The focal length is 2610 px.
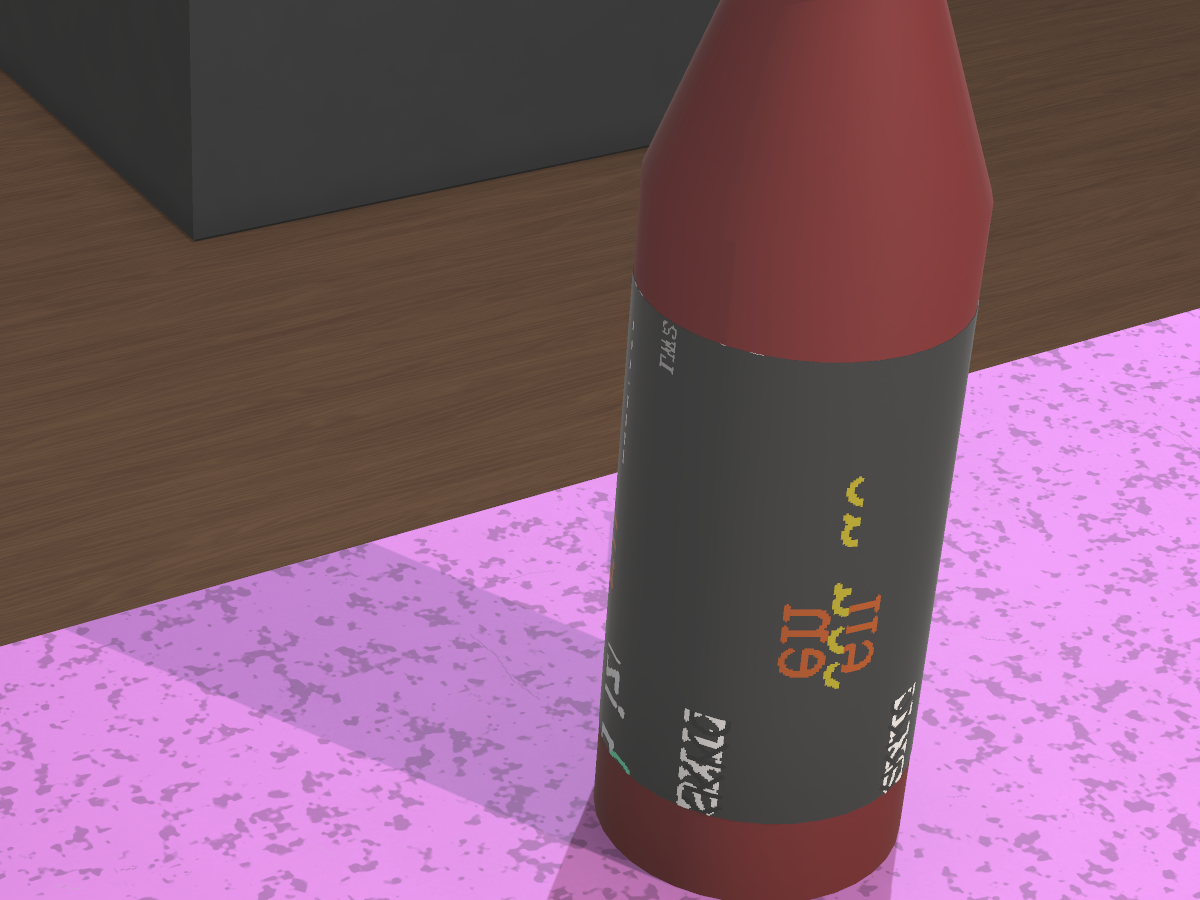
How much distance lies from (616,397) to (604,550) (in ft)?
5.39

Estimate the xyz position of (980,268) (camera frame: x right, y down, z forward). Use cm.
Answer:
(5.1, -2.5, 35.3)

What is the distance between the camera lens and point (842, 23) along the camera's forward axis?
330mm

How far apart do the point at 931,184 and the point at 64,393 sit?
70.35 inches

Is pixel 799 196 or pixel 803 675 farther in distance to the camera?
pixel 803 675

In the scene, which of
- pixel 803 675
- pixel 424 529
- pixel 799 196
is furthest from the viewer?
pixel 424 529

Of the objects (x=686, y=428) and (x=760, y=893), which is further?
(x=760, y=893)

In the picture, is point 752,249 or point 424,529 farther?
point 424,529

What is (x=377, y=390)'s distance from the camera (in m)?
2.10

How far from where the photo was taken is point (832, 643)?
1.202 feet

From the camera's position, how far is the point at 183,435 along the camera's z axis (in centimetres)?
201.8

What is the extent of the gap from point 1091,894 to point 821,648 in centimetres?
6.5

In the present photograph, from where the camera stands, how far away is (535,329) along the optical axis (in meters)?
2.21

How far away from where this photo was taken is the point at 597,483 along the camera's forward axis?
0.49 m

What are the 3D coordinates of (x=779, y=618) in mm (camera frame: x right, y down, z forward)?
(25, 23, 363)

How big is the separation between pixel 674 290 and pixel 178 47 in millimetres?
1952

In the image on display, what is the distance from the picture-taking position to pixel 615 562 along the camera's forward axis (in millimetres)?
381

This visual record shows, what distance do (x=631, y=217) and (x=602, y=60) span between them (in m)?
0.17

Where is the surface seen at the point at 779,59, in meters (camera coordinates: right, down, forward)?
(0.023, -0.050, 0.333)

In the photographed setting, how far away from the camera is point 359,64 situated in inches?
91.34

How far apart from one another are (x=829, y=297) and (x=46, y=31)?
2.25 m

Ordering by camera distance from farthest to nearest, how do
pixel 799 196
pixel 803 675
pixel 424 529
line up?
pixel 424 529
pixel 803 675
pixel 799 196

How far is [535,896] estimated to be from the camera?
0.39m
